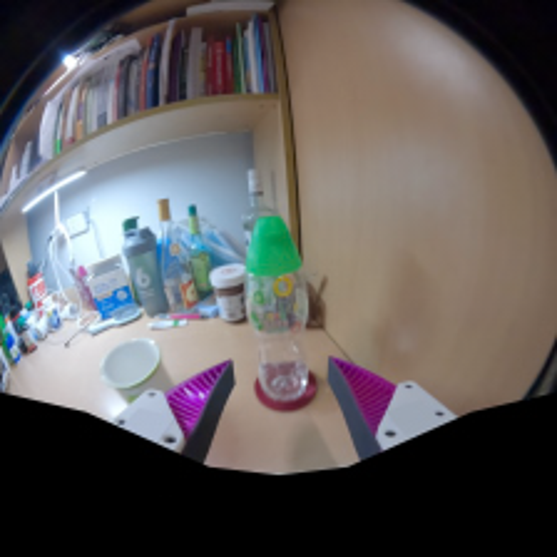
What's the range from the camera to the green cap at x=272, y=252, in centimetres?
18.5 centimetres from the camera.
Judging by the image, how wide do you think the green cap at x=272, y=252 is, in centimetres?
Around 4.0 centimetres, I'd say.
